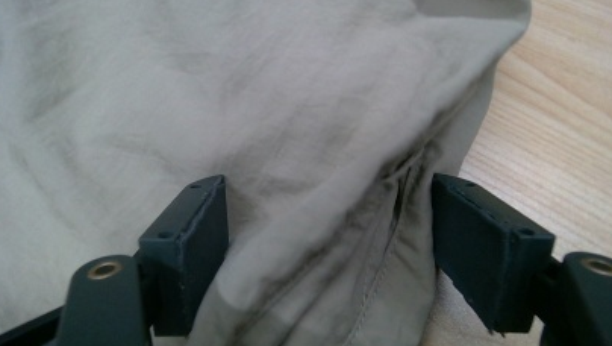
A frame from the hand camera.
- farther from camera: the cloth @ (x=205, y=82) or pixel (x=103, y=301)?
A) the cloth @ (x=205, y=82)
B) pixel (x=103, y=301)
- A)
- which of pixel (x=205, y=161) and pixel (x=259, y=17) does the camera see from farther away
A) pixel (x=259, y=17)
B) pixel (x=205, y=161)
- A)
- From where the camera stands, is pixel (x=8, y=283) or pixel (x=570, y=69) closer?
A) pixel (x=8, y=283)
B) pixel (x=570, y=69)
- A)
- How far away from the viewer does pixel (x=361, y=170) sit?
A) 40 millimeters
B) 62 millimeters
C) 96 millimeters
D) 149 millimeters
- C)
- Measure how far pixel (x=259, y=17) and the cloth @ (x=205, y=82) are from each other.
A) 43 millimeters
B) 4 millimeters
C) 9 millimeters
D) 20 millimeters
- A)
- How far do you reckon pixel (x=361, y=170) is from pixel (x=403, y=328)?
A) 42 millimeters
B) 80 millimeters
- A)
- how about pixel (x=403, y=328), is it farther than 170 millimeters from the camera
A) Yes
B) No
- B)
- Based on this photo, what's the distance between pixel (x=205, y=161) and pixel (x=103, y=301)?
A) 122 millimeters
B) 55 millimeters
- B)
